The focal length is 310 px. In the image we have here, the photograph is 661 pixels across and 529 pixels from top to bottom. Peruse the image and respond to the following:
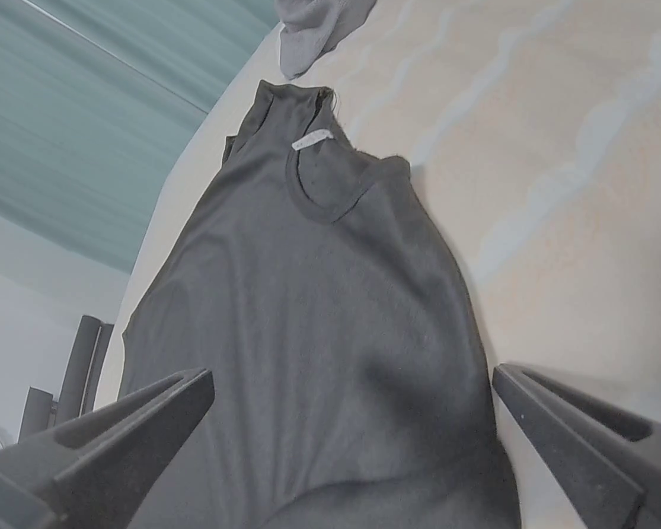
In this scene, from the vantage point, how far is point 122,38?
1.120 metres

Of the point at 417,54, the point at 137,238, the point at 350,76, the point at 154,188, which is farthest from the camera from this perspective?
the point at 137,238

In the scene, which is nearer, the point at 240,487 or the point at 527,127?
the point at 527,127

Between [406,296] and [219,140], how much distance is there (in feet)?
2.161

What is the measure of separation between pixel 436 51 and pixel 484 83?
0.219ft

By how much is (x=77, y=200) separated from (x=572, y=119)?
256.7 cm

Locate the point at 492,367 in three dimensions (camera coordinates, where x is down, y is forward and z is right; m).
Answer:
(0.037, 0.098, 0.055)

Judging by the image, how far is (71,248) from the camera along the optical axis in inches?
81.96

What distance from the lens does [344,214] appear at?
18.4 centimetres

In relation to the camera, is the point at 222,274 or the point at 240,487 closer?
the point at 240,487

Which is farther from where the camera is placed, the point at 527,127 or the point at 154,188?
the point at 154,188

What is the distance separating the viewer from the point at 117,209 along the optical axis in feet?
6.288

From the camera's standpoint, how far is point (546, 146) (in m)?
0.103

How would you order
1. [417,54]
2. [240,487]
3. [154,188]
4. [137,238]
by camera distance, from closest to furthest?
[240,487], [417,54], [154,188], [137,238]

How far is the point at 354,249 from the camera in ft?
0.549

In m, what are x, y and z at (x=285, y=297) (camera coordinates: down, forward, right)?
(0.022, 0.201, -0.029)

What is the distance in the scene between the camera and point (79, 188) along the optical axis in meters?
1.722

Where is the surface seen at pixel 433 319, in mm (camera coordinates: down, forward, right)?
(22, 118, 40)

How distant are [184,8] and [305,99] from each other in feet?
4.764

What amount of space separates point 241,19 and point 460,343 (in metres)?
1.693

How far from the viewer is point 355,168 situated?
0.641 feet

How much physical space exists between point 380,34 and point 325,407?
1.053 feet

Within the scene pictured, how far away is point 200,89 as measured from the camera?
1.421 metres
